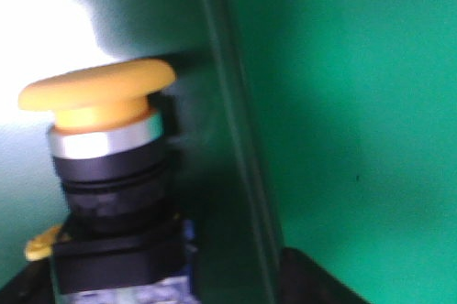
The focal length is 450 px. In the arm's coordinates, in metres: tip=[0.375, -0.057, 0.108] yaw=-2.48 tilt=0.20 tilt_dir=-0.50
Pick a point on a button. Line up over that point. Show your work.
Button: pixel (110, 222)
Going straight down, the gripper lands at: (174, 287)
Error right in the picture ≈ -0.015 m
Error up in the picture ≈ 0.018 m
Picture right, in the arm's axes = (cos(yaw), sin(yaw)) = (cos(-2.48), sin(-2.48)) = (-0.789, -0.614)
Picture up, in the arm's axes = (-sin(yaw), cos(yaw)) = (0.614, -0.789)
Move = error right × picture right + error up × picture up = -0.015 × (-0.789, -0.614) + 0.018 × (0.614, -0.789) = (0.023, -0.005) m
Target = tip + move = (0.375, -0.057) + (0.023, -0.005) = (0.398, -0.062) m
Length of the move = √(0.023² + (-0.005)²) = 0.024 m
Lined up to begin with (within 0.02 m)? 0.024 ≥ 0.02, so no
